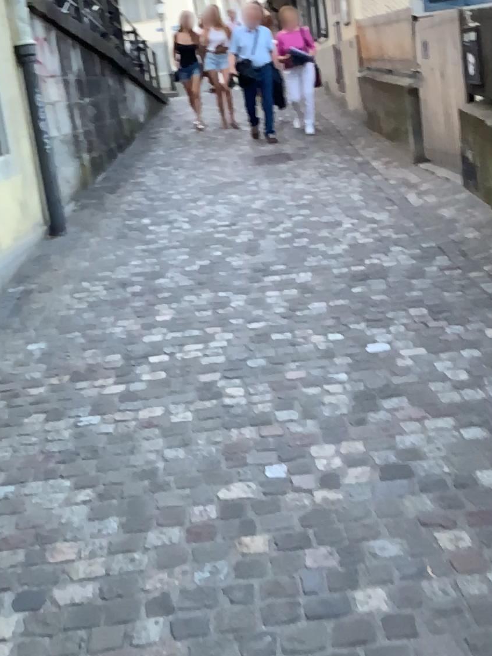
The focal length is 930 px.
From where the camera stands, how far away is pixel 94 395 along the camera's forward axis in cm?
377

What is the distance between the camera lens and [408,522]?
2572mm

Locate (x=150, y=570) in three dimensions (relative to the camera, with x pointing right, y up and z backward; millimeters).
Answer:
(-244, -626, -2498)

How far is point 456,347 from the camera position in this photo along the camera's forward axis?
12.5ft

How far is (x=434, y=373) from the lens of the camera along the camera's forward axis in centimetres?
357

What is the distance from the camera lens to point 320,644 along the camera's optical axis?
6.98 feet

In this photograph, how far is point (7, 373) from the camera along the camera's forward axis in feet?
13.7

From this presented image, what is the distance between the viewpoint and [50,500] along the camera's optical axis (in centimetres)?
295

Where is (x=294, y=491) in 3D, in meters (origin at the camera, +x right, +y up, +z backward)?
(0.15, -0.49, -2.82)

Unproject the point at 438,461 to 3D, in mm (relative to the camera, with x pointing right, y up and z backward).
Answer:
(599, -413, -2896)

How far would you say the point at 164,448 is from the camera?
127 inches

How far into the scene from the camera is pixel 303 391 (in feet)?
11.7
